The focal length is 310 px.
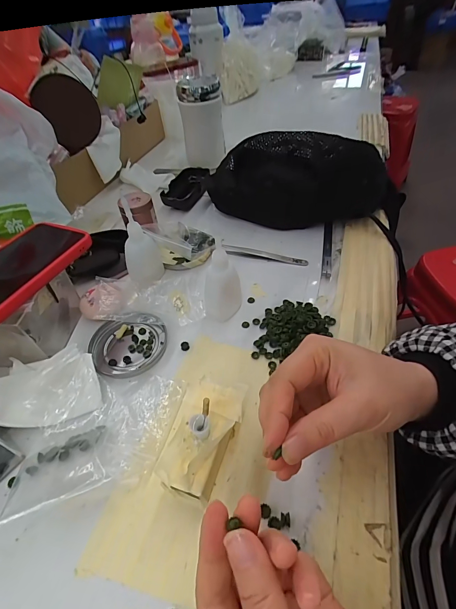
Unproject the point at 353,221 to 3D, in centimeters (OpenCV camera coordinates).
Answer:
(18.0, -11.8, 44.4)

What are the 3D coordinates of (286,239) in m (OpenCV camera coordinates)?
(0.082, -0.092, 0.438)

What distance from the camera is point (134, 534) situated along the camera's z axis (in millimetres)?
218

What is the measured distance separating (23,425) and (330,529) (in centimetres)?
25.8

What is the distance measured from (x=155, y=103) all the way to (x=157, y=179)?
0.714 feet

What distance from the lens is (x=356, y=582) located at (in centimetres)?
19.3

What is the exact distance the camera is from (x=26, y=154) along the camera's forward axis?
410mm

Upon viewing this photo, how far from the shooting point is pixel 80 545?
0.216 m

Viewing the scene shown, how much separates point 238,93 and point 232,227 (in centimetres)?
65.2

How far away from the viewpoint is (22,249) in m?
0.491

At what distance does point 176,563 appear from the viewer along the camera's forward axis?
8.09 inches

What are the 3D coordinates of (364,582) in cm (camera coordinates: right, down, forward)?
(8.5, 17.3, 19.3)

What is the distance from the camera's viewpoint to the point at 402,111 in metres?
1.703

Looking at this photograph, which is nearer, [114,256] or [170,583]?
[170,583]

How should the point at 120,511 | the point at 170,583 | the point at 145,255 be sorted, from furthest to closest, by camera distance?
the point at 145,255, the point at 120,511, the point at 170,583

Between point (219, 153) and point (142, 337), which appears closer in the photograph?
point (142, 337)

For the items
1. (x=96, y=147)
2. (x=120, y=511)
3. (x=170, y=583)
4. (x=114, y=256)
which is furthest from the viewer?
(x=96, y=147)

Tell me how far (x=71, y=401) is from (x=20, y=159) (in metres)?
0.329

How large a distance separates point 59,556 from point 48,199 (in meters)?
0.402

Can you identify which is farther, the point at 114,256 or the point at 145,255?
the point at 114,256

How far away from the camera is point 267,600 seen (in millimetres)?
134

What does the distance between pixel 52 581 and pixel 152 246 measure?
0.304m

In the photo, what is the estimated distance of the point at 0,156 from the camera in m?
0.384
